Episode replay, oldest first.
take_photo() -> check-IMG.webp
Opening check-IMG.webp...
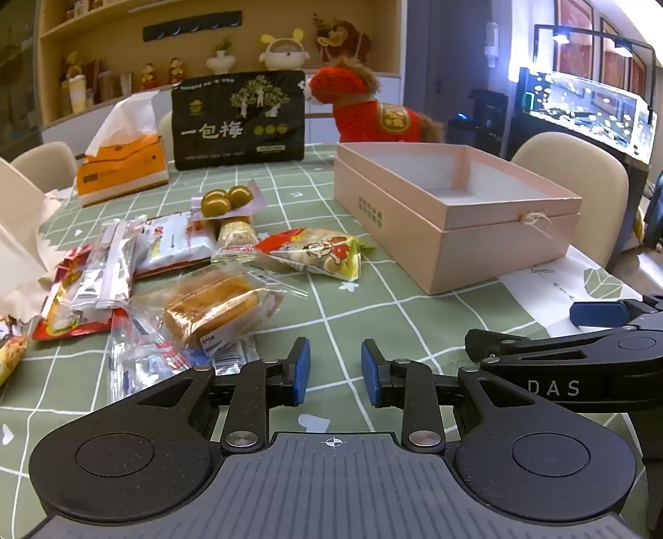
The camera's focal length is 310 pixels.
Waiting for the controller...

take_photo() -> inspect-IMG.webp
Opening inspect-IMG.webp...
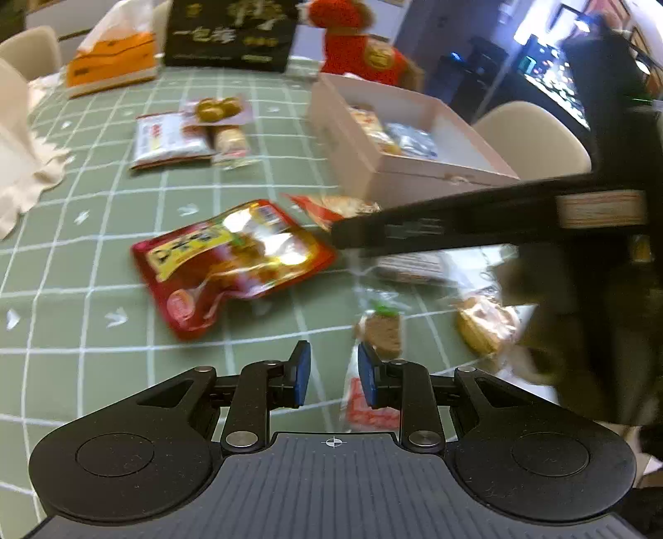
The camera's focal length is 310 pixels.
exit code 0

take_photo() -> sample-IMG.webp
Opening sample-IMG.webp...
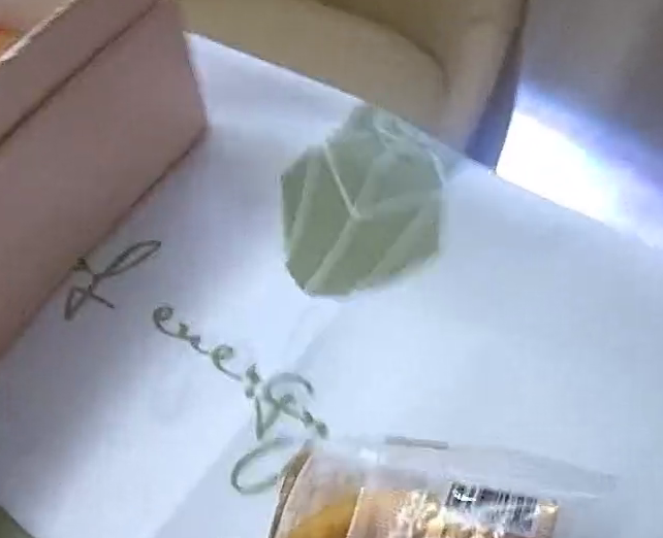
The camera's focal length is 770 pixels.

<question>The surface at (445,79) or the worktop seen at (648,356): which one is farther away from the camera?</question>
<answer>surface at (445,79)</answer>
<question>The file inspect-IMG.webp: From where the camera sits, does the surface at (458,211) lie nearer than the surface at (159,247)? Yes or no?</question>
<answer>Yes</answer>
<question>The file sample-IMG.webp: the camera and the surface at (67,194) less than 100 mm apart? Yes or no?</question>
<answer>No</answer>
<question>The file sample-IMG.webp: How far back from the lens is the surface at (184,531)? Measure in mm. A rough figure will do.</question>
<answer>165</answer>
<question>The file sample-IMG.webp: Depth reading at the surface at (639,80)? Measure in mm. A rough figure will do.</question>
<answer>1369</answer>
